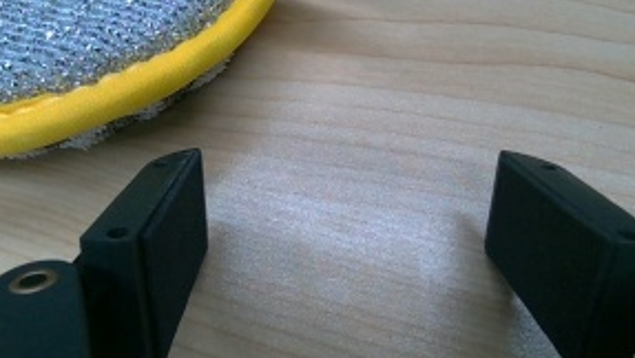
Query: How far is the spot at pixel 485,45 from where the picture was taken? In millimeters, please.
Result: 136 mm
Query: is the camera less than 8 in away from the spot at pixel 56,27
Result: yes
